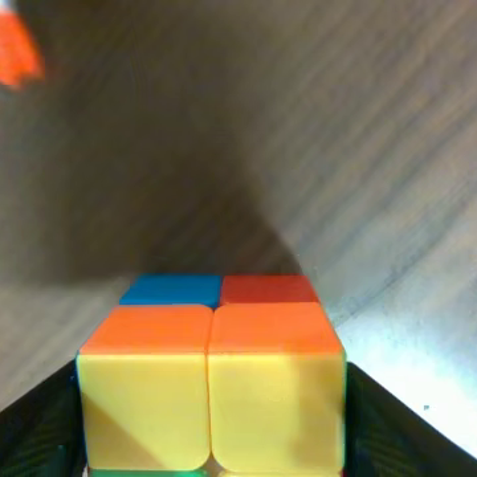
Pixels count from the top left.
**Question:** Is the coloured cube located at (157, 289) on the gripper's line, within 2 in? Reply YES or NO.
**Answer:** YES

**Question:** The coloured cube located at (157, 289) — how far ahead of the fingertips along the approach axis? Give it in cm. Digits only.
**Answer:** 2.4

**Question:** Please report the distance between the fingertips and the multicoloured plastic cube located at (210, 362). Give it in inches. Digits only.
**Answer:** 0.9

